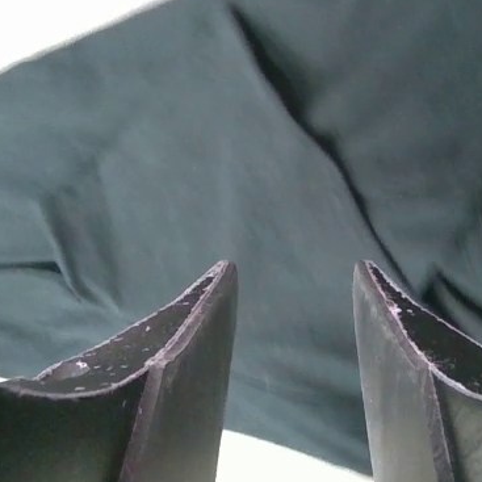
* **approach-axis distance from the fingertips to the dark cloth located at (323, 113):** 0.070 meters
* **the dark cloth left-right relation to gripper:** Right
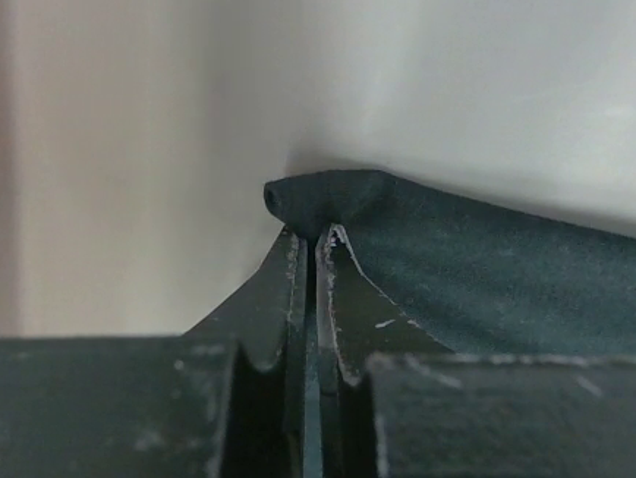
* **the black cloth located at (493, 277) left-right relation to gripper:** Right
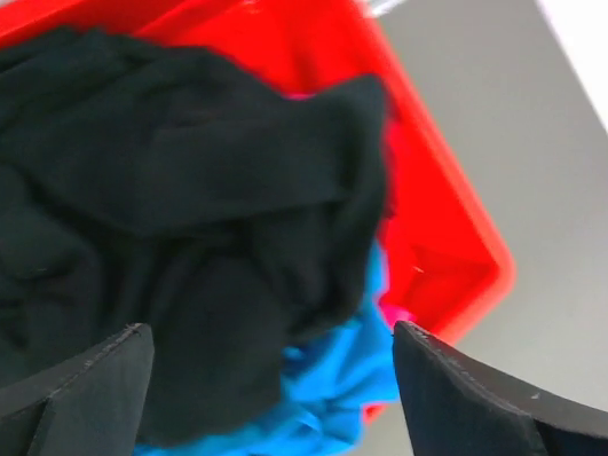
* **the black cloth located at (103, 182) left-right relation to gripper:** Left
